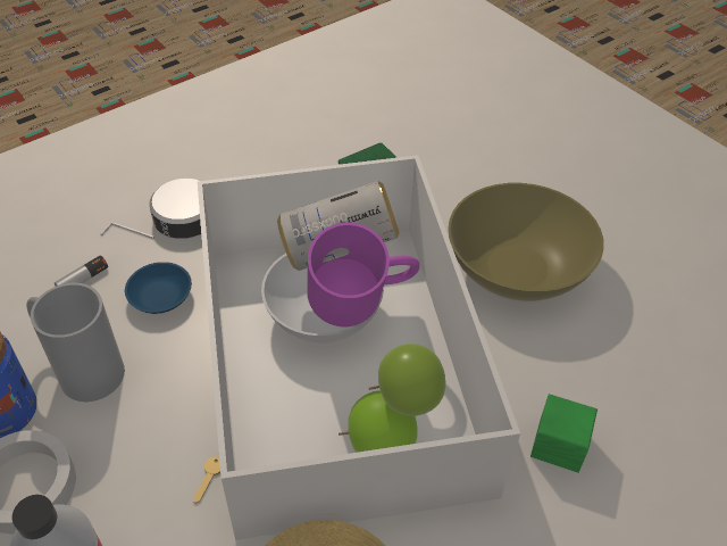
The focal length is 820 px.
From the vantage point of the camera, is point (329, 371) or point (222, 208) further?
point (222, 208)

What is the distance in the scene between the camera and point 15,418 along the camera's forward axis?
0.822m

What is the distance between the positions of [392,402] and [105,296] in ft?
1.350

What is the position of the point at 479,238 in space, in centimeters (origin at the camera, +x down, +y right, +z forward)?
(-4.3, 14.4, 102.6)

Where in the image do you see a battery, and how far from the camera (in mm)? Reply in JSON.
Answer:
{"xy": [84, 272], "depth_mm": 974}

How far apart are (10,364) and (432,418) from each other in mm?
430

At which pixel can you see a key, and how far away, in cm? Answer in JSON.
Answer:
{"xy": [210, 473], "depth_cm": 81.3}

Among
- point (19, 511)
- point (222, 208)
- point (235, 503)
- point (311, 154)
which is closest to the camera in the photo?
point (19, 511)

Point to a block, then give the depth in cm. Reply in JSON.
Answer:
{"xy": [563, 432], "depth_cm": 80.1}

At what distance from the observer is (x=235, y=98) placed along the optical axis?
1239 mm

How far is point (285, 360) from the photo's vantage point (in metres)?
0.909

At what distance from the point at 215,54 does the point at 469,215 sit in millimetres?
2051

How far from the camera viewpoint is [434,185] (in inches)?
43.72

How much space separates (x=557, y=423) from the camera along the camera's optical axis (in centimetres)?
80.8

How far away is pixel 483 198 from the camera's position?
102.3cm

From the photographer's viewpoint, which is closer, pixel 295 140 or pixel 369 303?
pixel 369 303

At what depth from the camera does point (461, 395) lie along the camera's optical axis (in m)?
0.882

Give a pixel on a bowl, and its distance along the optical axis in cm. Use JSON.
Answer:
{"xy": [525, 240], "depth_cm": 103.5}

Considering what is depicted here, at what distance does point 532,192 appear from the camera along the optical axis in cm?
102.7

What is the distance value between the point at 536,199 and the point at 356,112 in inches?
12.99

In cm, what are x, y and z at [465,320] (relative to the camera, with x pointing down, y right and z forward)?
(4.8, 10.2, 83.2)
